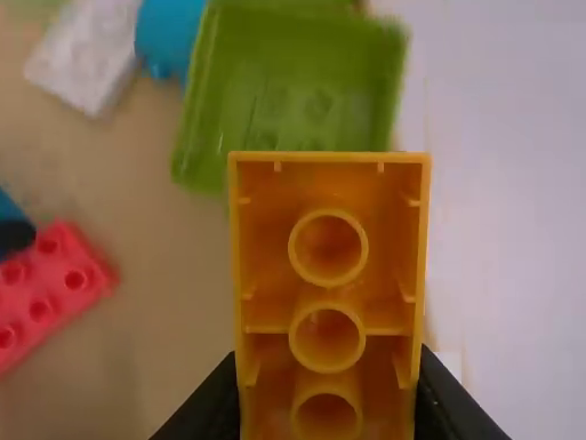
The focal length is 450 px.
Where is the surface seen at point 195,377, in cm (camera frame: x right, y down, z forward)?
(-3.8, 6.2, 18.1)

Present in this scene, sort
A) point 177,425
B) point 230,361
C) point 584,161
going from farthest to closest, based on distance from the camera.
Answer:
1. point 584,161
2. point 230,361
3. point 177,425

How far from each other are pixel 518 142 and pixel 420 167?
0.128 m

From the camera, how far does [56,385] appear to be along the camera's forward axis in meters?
0.184

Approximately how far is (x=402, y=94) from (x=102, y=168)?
128 millimetres

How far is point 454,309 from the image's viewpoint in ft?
0.586

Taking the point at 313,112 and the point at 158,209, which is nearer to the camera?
the point at 313,112

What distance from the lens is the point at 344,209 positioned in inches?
3.24

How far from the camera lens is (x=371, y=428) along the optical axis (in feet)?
0.291

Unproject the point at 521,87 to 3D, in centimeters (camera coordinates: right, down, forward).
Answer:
(9.7, -5.6, 18.1)

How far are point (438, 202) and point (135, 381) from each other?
5.57 inches

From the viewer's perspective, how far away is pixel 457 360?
0.582 ft

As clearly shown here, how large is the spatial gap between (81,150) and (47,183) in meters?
0.019

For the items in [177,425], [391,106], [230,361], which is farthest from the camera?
[391,106]

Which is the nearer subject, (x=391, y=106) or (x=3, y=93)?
(x=391, y=106)

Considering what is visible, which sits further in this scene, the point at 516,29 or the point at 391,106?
the point at 516,29

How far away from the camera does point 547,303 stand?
177mm

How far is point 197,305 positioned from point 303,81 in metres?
0.097

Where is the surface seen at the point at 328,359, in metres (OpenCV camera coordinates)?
(0.007, 0.026, 0.082)

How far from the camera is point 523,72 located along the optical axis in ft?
0.594

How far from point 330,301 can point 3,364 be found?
0.151 meters

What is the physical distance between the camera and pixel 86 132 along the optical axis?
18.9cm

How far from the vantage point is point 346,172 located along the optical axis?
82 mm
